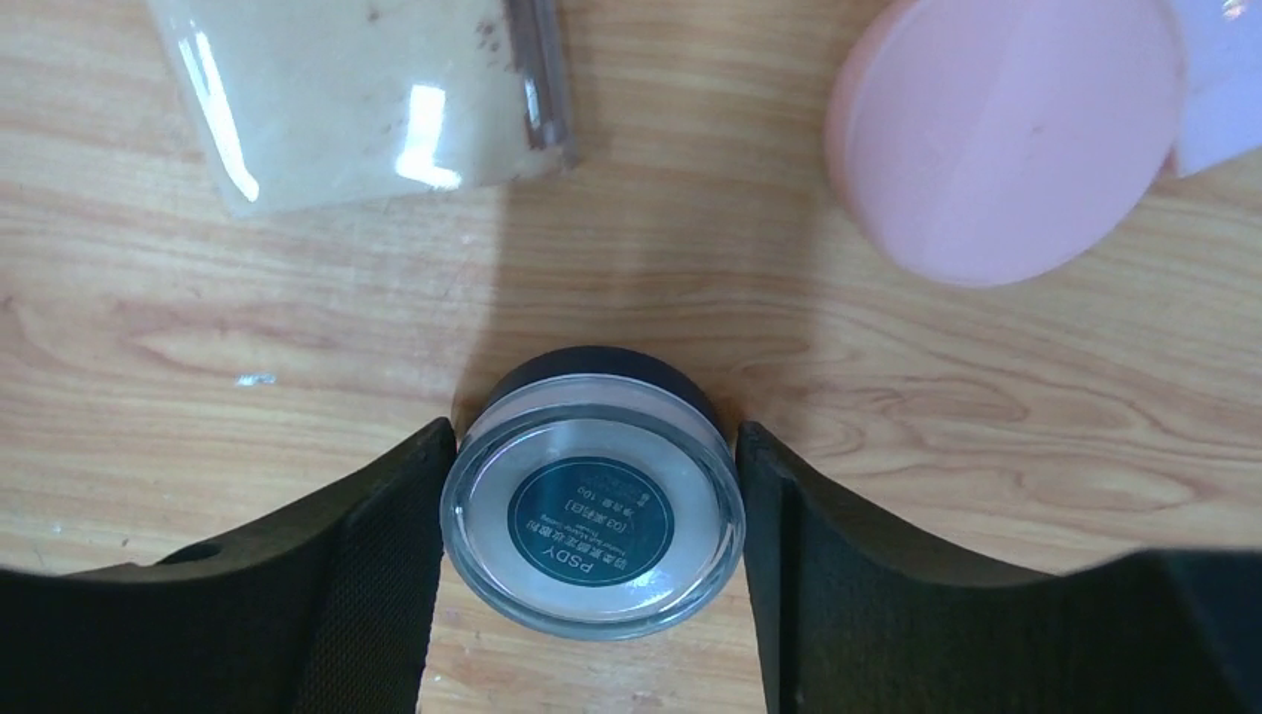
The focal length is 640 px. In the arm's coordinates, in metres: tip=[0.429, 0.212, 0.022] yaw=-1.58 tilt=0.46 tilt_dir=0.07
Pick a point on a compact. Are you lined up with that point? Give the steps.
Compact: at (593, 513)
Going straight down, the gripper lands at: (599, 437)
Error right in the image ≈ 0.000 m
Error up in the image ≈ -0.004 m
Image right, in the arm's axes = (cos(yaw), sin(yaw)) = (cos(-1.58), sin(-1.58)) = (-0.009, -1.000)
Image up, in the arm's axes = (-sin(yaw), cos(yaw)) = (1.000, -0.009)
Move = error right · image right + error up · image up = 0.000 · (-0.009, -1.000) + (-0.004) · (1.000, -0.009) = (-0.004, 0.000) m
Goal = tip + move = (0.429, 0.212) + (-0.004, 0.000) = (0.425, 0.212) m
Distance to move = √((-0.004)² + 0.000²) = 0.004 m
Lined up (within 0.02 m)? 0.004 < 0.02, so yes
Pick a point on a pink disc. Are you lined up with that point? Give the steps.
Pink disc: at (1005, 110)
Going straight down, the gripper lands at: (599, 437)
Error right in the image ≈ 0.069 m
Error up in the image ≈ 0.073 m
Image right, in the arm's axes = (cos(yaw), sin(yaw)) = (cos(-1.58), sin(-1.58)) = (-0.009, -1.000)
Image up, in the arm's axes = (-sin(yaw), cos(yaw)) = (1.000, -0.009)
Move = error right · image right + error up · image up = 0.069 · (-0.009, -1.000) + 0.073 · (1.000, -0.009) = (0.072, -0.070) m
Goal = tip + move = (0.429, 0.212) + (0.072, -0.070) = (0.501, 0.142) m
Distance to move = √(0.072² + (-0.070)²) = 0.100 m
Lined up (within 0.02 m)? 0.100 ≥ 0.02, so no
